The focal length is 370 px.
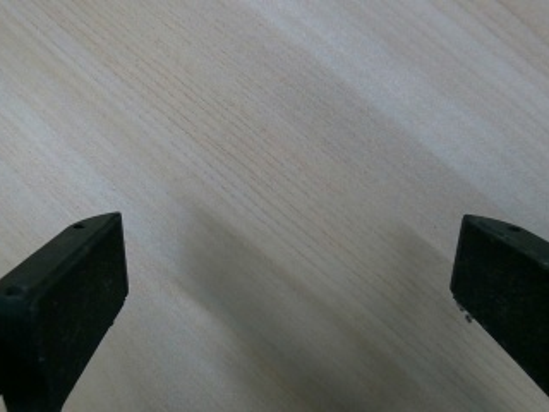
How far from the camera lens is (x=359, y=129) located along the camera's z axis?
0.389 feet

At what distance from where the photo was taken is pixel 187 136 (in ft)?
0.400

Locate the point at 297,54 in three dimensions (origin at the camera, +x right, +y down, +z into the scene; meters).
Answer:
(0.007, -0.049, 0.120)

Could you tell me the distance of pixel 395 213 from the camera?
117 mm

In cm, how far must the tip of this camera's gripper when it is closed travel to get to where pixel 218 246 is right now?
2.4

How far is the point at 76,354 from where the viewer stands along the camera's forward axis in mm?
67

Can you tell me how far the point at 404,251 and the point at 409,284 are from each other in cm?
1.0

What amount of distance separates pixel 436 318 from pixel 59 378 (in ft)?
0.335

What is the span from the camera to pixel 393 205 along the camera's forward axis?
117 millimetres

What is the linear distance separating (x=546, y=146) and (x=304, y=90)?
0.244 feet

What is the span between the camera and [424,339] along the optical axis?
0.381 feet

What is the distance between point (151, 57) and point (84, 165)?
43mm

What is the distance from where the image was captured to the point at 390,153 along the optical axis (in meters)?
0.118

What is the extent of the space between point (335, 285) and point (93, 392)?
0.291 ft

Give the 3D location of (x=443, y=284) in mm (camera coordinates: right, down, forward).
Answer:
(51, 24, 116)

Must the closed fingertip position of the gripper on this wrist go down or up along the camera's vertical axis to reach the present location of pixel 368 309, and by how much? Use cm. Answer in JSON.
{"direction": "down", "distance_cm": 2.6}

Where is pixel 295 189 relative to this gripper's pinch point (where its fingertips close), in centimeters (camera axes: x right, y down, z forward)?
(0.3, -1.2, 0.7)

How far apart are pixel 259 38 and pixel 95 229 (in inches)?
3.18

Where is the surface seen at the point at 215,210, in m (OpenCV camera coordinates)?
(-0.019, 0.001, 0.121)

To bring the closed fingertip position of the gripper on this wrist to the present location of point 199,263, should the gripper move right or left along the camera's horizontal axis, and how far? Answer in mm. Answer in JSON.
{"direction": "left", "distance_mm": 28}

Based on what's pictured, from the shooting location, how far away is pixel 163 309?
0.121 meters

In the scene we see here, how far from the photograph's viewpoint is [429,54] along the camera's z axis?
0.117 meters
